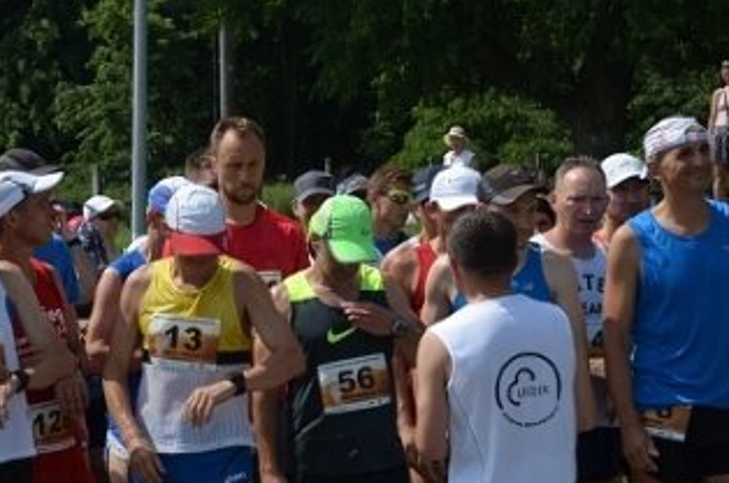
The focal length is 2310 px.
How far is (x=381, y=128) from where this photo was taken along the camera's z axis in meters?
57.3

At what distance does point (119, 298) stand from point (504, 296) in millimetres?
1849

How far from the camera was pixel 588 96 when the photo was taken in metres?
36.2

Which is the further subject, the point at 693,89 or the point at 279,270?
the point at 693,89

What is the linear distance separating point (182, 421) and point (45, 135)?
2368 inches

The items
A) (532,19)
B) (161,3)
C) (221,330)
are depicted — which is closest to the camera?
(221,330)

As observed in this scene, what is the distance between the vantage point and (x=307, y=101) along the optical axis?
64.2 metres

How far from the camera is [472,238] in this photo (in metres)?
7.38

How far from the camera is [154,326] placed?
8285 millimetres

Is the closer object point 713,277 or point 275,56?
point 713,277

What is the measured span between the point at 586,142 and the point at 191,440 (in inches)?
1137

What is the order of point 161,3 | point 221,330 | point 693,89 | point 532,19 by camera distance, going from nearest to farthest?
point 221,330
point 532,19
point 693,89
point 161,3

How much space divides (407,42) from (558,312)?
90.9ft

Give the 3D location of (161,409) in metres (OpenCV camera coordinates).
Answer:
(-0.73, 0.60, 8.28)

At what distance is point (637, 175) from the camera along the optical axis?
9.97 m

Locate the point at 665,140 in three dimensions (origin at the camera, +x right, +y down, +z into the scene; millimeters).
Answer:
(1117, -374, 8714)

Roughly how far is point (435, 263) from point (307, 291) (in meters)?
0.72

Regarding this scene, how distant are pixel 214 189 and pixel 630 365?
5.84 feet

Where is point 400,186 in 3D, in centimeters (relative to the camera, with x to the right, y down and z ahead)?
(18, -28, 1193)

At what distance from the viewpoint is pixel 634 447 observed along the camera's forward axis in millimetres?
8640

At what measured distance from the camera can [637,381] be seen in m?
8.81

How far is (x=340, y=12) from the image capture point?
1418 inches

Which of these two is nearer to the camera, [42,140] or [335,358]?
[335,358]
